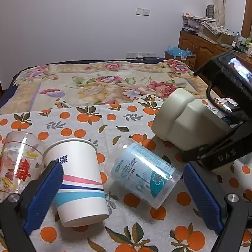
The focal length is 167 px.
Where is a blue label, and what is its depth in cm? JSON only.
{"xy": [144, 175], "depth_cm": 16.9}
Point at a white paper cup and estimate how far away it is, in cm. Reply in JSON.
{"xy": [78, 178], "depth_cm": 15.0}
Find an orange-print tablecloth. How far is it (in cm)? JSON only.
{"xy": [152, 244], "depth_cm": 14.6}
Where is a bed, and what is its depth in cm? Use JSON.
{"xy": [103, 83], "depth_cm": 100.3}
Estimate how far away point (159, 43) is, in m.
2.104
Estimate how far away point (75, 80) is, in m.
1.031
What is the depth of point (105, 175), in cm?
22.0
